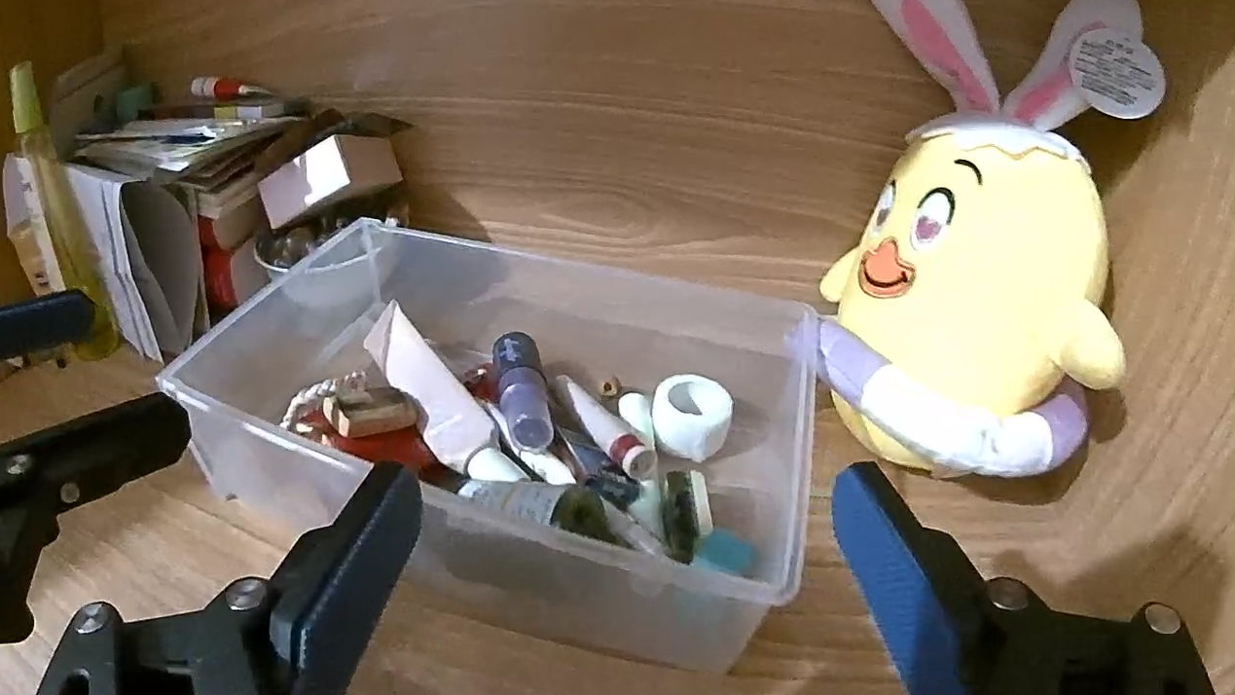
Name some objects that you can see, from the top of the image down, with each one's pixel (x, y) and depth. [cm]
small white box: [335, 167]; 32.8 cm
clear plastic bin: [591, 323]; 31.8 cm
purple bottle: [524, 401]; 26.7 cm
white tape roll: [692, 415]; 28.1 cm
white tube: [454, 427]; 27.1 cm
white tube: [607, 430]; 26.8 cm

